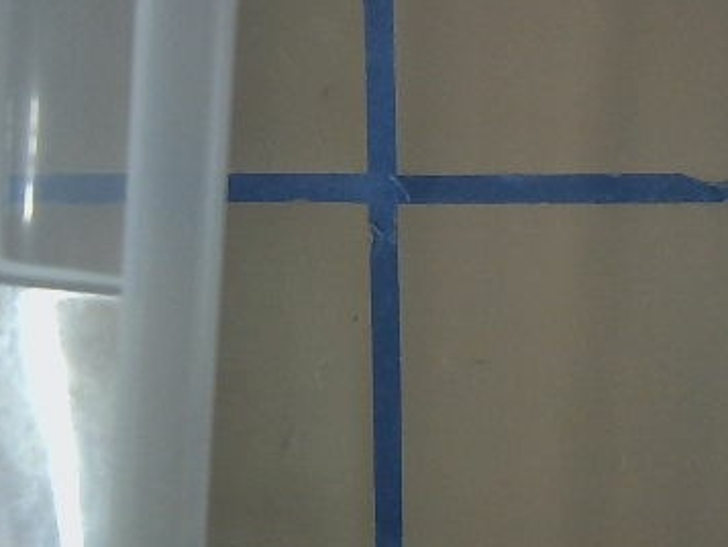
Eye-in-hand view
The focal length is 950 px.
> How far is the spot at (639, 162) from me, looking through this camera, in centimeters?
I'd say 30.6 centimeters.
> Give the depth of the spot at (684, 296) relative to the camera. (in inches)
The depth is 12.3 inches.
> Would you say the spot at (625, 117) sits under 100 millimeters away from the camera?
No.
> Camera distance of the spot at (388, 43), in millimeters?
About 312 millimeters from the camera.
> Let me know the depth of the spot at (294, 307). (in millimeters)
Maybe 335 millimeters.
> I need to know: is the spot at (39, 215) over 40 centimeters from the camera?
No.
